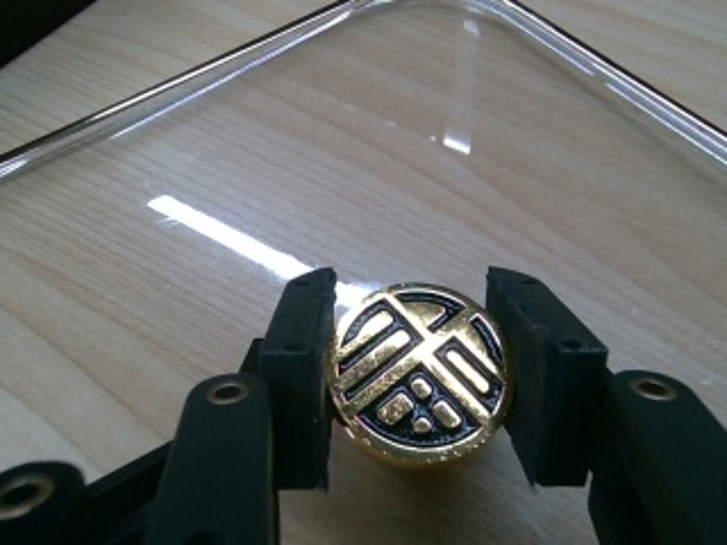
What distance is the surface at (46, 160) from the camera at?
149 millimetres
Could you estimate how far the surface at (603, 514) is from the camera?
67 millimetres
In this picture, how far from the camera is the surface at (684, 496)?
48 millimetres
Guess how far the surface at (421, 164) is from the lens.
152 millimetres
